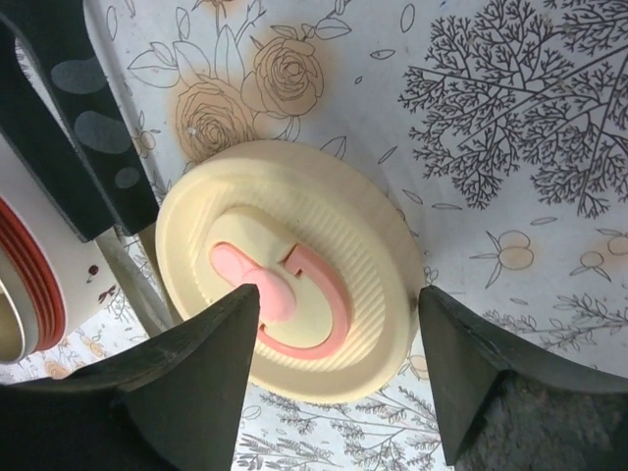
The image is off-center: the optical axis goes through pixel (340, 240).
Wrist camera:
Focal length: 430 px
Operator: Relative to the gripper's fingertips, what are the x, y and z of the cream lid? Camera axes x right, y down, z forward; units millimetres.
Robot: (-22, -25, 6)
